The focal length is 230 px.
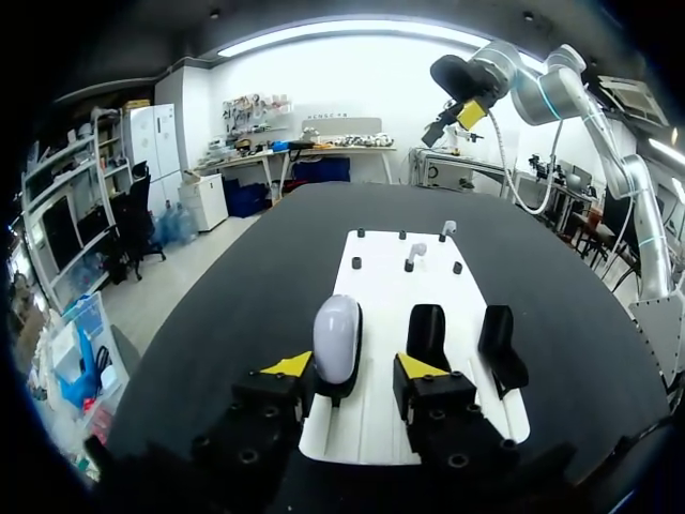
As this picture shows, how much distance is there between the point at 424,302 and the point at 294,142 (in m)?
2.619

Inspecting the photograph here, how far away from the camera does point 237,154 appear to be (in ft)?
8.155

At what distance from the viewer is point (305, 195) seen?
21.64 inches

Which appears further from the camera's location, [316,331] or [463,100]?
[463,100]

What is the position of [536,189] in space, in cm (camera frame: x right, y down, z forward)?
(283.7, -128.4, 259.7)

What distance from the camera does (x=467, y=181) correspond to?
266.1 centimetres

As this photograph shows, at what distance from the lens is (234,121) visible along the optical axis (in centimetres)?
246.4

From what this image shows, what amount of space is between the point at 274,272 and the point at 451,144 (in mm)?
2792

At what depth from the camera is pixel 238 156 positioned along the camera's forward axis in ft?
8.040

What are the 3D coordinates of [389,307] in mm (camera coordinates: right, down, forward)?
(28, 36, 208)

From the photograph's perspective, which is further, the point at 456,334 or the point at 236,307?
the point at 236,307

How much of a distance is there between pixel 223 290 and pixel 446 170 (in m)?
3.084

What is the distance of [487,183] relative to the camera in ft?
8.556

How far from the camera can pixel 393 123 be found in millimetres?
2449

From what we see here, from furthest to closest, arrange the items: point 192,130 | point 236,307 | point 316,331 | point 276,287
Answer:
point 192,130 > point 276,287 > point 236,307 > point 316,331

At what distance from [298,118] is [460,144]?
2198mm

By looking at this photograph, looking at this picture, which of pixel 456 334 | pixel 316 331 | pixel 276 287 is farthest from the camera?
pixel 276 287

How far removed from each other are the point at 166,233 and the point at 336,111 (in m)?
2.627

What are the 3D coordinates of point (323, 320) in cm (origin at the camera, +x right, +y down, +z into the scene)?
(-1.8, 2.7, 11.6)

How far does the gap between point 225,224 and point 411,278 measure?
9.236 ft

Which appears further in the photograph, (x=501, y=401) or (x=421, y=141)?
(x=421, y=141)

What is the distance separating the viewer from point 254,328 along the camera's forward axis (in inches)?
7.64

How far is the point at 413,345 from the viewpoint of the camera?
14.5 cm
